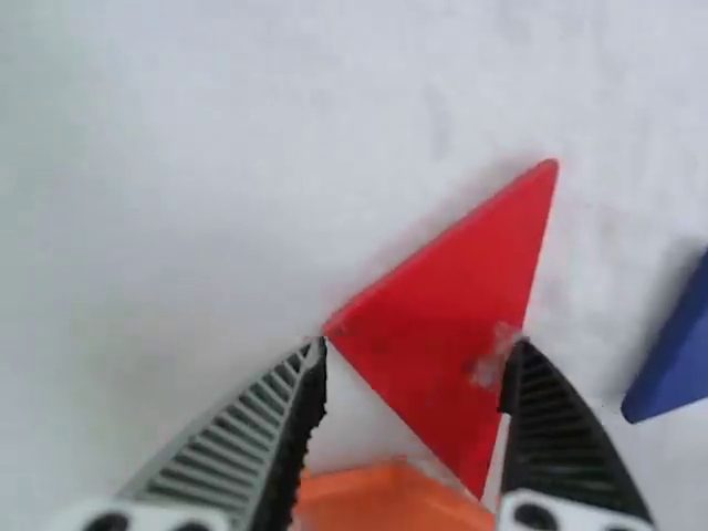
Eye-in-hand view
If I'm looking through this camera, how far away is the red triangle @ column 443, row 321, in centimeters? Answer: 12.8 cm
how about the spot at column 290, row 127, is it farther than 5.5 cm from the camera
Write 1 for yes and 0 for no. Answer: 1
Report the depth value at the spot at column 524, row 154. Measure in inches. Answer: 4.7 in
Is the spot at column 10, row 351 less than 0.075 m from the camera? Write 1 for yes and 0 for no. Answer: 0
